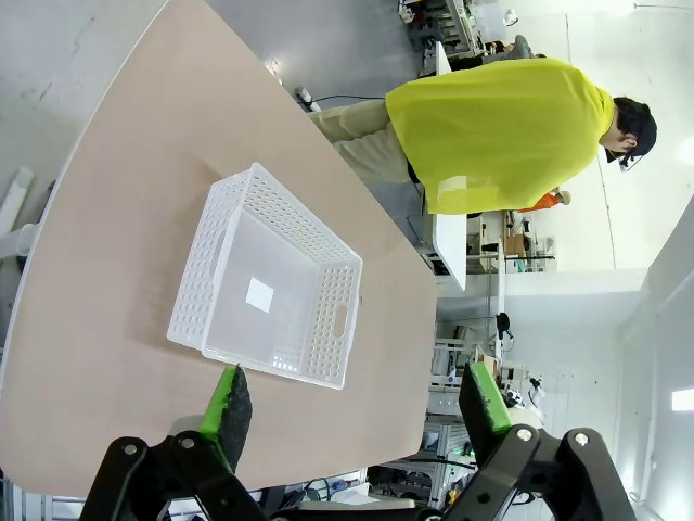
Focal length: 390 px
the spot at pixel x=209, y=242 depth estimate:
39.6 cm.
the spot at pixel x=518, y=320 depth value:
386.9 cm.
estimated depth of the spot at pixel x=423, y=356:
115.3 cm.
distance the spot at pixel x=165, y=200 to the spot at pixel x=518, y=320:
407.5 cm.
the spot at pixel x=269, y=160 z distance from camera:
54.8 cm.
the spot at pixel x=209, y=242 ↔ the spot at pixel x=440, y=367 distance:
351.7 cm.
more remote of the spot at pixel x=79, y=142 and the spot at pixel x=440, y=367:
The spot at pixel x=440, y=367.
